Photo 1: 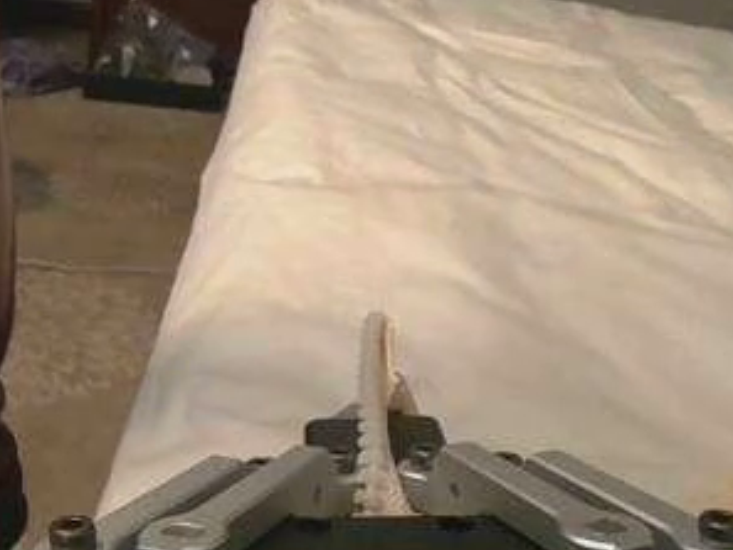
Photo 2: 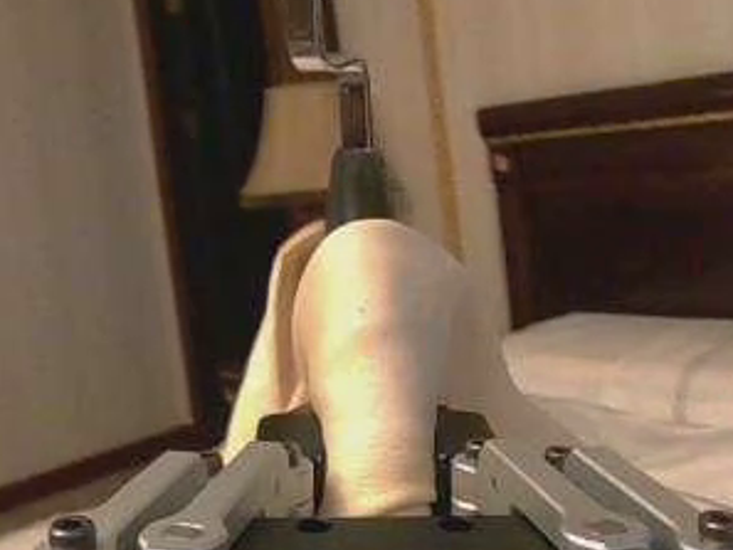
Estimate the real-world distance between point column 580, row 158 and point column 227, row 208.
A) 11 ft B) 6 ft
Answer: B
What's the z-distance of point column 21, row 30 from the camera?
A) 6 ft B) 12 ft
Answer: B
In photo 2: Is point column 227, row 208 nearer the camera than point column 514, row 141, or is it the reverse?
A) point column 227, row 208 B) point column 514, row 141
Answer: B
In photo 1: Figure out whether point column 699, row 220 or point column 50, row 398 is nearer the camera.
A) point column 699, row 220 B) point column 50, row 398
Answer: A
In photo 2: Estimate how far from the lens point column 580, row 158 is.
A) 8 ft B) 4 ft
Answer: A
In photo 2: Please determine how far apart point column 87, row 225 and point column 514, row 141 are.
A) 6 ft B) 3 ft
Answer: A
